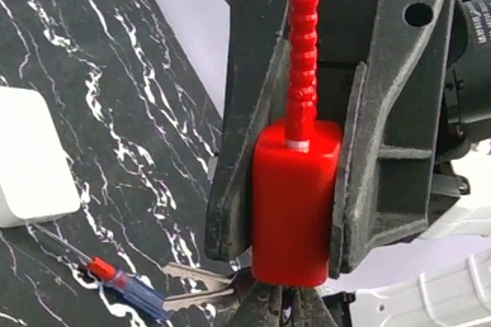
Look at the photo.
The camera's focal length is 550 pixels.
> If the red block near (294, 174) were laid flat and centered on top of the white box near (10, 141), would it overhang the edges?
no
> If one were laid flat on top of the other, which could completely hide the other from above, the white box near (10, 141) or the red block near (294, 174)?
the white box
